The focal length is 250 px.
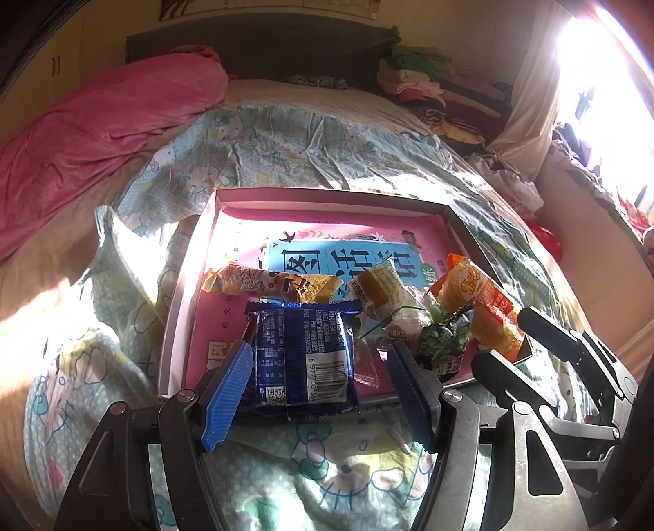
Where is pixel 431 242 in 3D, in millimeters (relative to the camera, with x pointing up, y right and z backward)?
(46, 134, -287)

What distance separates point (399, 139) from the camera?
1.747 ft

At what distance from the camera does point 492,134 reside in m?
1.23

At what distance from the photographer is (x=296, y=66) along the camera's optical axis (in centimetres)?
129.8

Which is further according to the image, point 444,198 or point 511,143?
point 511,143

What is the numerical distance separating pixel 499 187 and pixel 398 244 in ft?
4.21

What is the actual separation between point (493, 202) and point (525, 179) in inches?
41.49

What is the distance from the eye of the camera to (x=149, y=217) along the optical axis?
253mm

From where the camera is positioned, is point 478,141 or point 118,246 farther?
point 478,141

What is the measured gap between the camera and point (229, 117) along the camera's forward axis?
46.5 cm

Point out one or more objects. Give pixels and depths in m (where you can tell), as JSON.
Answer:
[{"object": "patterned quilt", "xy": [286, 143], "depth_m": 0.429}, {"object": "clear wrapped sweet", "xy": [378, 288]}, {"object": "shallow grey cardboard box lid", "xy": [327, 195], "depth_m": 0.283}, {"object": "long yellow wrapper", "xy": [270, 282], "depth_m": 0.170}, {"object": "dark blue foil biscuit packet", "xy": [305, 360], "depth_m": 0.127}, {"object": "pink book cover", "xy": [327, 229], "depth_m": 0.277}]

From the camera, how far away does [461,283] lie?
177 mm

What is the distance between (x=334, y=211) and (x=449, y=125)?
4.987ft

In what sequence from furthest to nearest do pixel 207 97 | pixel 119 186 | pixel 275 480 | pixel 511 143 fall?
pixel 511 143 → pixel 207 97 → pixel 119 186 → pixel 275 480

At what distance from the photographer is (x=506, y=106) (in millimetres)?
1095

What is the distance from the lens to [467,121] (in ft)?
4.07

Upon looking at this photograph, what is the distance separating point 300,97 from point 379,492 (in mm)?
1185

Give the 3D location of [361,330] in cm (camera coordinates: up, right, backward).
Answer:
(-3.3, 2.5, -16.1)
